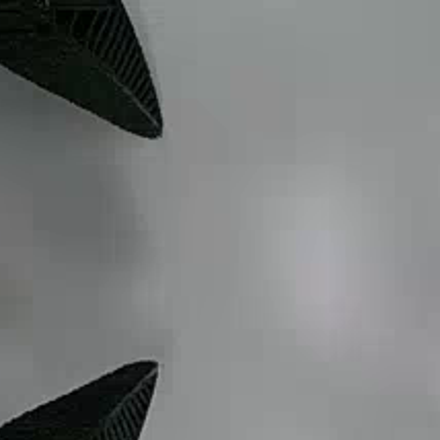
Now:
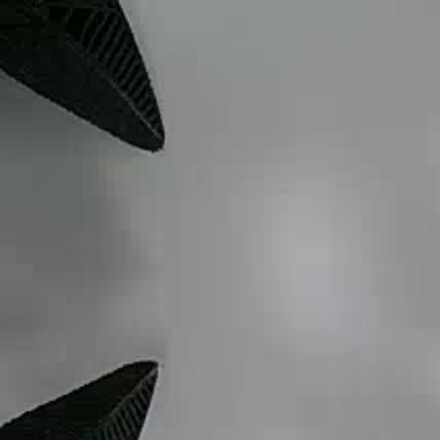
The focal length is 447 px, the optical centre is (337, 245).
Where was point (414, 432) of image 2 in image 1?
[415, 423]
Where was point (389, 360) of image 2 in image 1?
[391, 345]
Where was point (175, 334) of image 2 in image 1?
[171, 297]
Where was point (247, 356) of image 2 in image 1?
[244, 327]
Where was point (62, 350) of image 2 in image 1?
[55, 303]
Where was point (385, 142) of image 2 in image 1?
[391, 117]
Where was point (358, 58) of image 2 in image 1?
[365, 26]
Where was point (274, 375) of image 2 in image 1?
[272, 349]
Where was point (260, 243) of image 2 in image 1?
[259, 211]
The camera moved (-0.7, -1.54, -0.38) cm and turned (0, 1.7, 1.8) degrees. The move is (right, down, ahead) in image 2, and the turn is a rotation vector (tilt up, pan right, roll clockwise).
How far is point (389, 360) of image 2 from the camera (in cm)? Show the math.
Match in image 1: (391, 345)
Lens distortion: small
Without the rotation = (391, 345) rotated by (0, -1.7, -1.8) degrees = (381, 343)
Shift in y = 343 − 360 = -17 px
Pixels from centre = 343 − 245 = 98 px
Depth = (focal length × move down − pixels from centre × move ahead) / shift = (447 × (-1.54) − 98 × (-0.38)) / (-17) = (-688.38 − (-37.24)) / (-17) = -651.14 / (-17) = 38.3 cm
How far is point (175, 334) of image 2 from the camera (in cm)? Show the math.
Match in image 1: (171, 297)
Lens distortion: small
Without the rotation = (171, 297) rotated by (0, -1.7, -1.8) degrees = (157, 303)
Shift in y = 303 − 334 = -31 px
Pixels from centre = 303 − 245 = 58 px
Depth = (focal length × move down − pixels from centre × move ahead) / shift = (447 × (-1.54) − 58 × (-0.38)) / (-31) = (-688.38 − (-22.04)) / (-31) = -666.34 / (-31) = 21.5 cm
